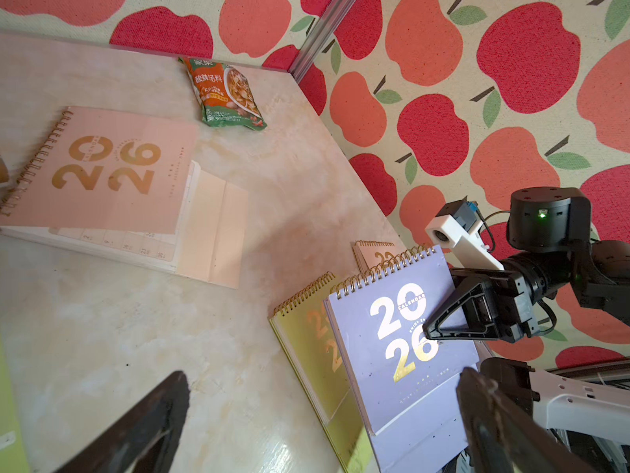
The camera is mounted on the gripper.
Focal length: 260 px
Given 100 millimeters, is the spot at (30, 323) nearer the camera than that?
No.
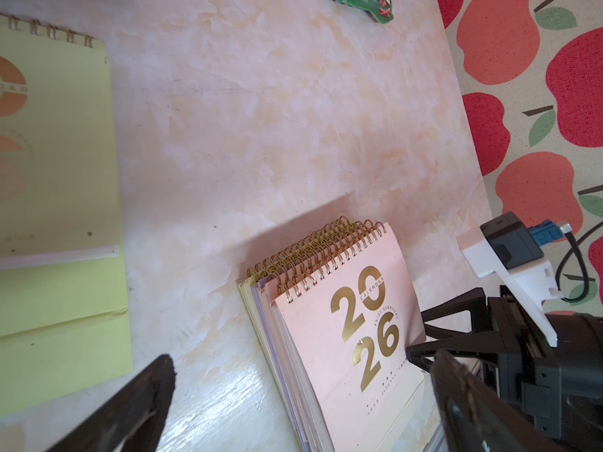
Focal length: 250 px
Given 400 millimeters, is the spot at (321, 305) nearer the camera than that?
Yes.
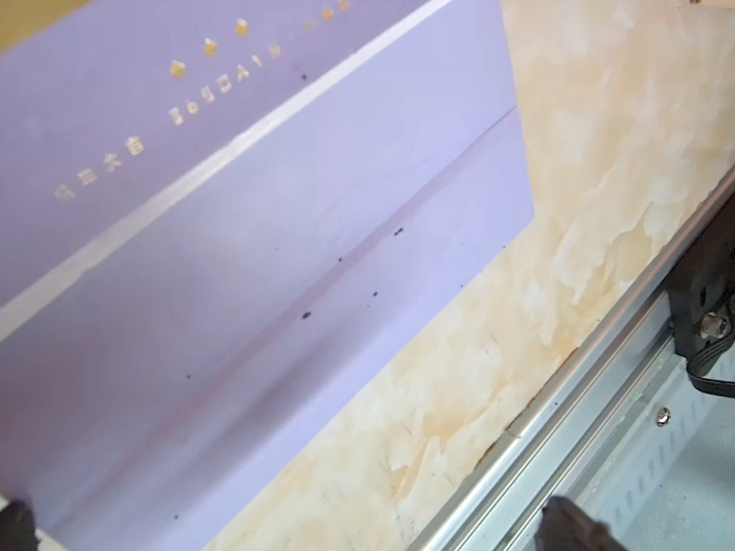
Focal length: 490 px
Given 200 millimeters, is the spot at (205, 438) nearer the camera than that?
Yes.
